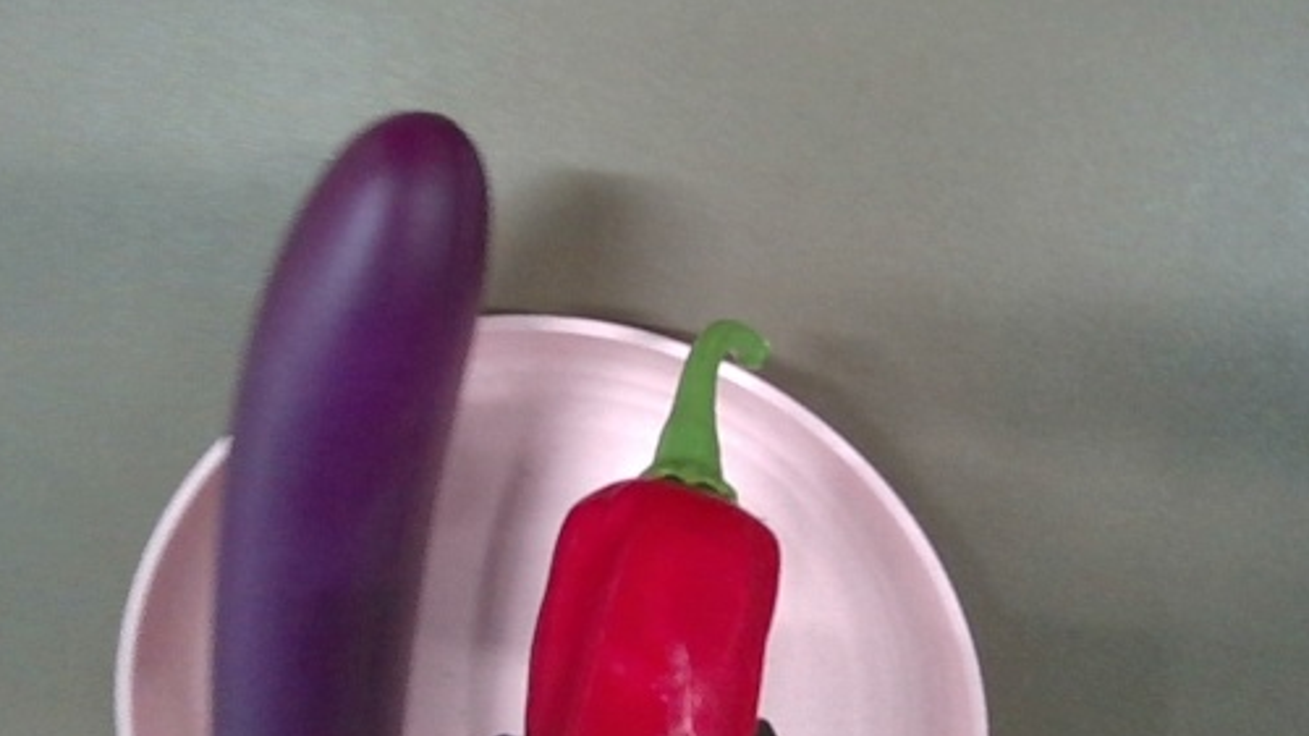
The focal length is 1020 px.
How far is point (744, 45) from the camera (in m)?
0.22
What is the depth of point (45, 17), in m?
0.23
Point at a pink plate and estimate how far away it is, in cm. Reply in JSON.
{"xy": [875, 708], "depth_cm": 23.4}
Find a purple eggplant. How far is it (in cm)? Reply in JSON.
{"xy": [367, 310], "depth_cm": 17.1}
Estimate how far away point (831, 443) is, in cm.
20.8
